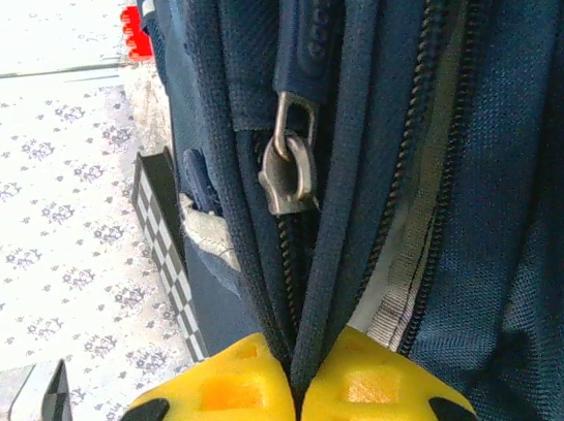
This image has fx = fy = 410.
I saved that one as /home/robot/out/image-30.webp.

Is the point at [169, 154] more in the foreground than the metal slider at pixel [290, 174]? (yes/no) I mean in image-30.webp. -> no
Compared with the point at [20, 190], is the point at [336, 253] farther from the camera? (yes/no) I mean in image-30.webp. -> no
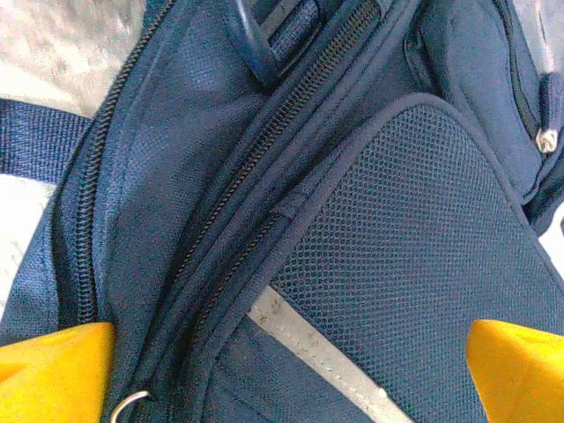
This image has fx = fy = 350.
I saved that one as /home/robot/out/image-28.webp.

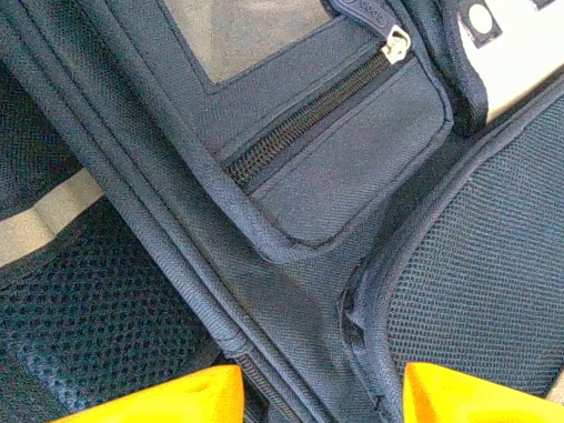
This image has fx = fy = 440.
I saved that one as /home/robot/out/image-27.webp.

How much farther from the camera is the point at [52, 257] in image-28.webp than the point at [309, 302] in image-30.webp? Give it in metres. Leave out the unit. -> 0.021
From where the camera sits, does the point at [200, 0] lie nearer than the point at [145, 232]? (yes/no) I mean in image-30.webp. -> yes
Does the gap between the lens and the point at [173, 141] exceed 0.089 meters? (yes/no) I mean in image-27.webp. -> yes
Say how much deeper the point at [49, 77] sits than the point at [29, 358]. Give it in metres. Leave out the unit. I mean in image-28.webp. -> 0.042
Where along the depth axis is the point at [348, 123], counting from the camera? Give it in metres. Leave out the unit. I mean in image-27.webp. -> 0.160
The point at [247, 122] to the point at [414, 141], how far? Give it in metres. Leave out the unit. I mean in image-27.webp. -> 0.072
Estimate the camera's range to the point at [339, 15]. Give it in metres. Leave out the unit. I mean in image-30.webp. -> 0.063
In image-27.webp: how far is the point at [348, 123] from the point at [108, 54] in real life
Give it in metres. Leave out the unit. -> 0.081
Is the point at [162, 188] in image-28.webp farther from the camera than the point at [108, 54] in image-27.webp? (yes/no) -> no
